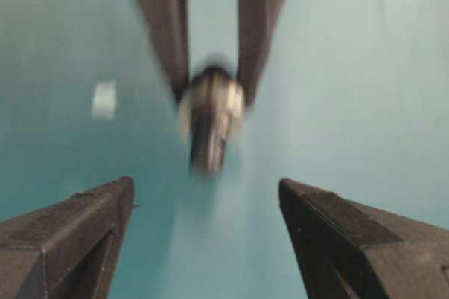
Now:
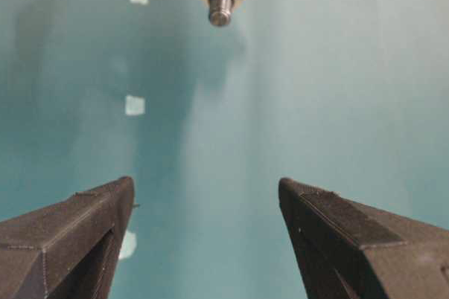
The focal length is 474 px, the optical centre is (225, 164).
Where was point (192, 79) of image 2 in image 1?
[167, 212]
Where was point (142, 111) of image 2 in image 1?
hidden
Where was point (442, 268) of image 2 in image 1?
on the gripper
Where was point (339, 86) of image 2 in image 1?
hidden
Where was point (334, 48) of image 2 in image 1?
[356, 159]
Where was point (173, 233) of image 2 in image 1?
out of view
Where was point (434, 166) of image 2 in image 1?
out of view
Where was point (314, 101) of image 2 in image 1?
hidden
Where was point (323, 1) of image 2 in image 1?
[339, 96]
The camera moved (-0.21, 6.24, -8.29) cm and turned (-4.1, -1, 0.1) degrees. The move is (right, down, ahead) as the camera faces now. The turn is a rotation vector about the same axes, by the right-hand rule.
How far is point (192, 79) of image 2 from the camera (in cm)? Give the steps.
In image 1: (167, 212)
Lens distortion: small
Without the rotation = (167, 212) rotated by (4.1, 1, -0.1) degrees = (176, 178)
Disparity in y = 178 − 79 = 99 px
Pixels from centre = 178 − 164 = 14 px
Depth = (focal length × move down − pixels from centre × move ahead) / disparity = (474 × 6.24 − 14 × (-8.29)) / 99 = (2957.76 − (-116.06)) / 99 = 3073.82 / 99 = 31.0 cm
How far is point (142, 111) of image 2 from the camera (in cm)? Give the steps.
In image 1: hidden, so can't triangulate
Depth ≈ 30.1 cm
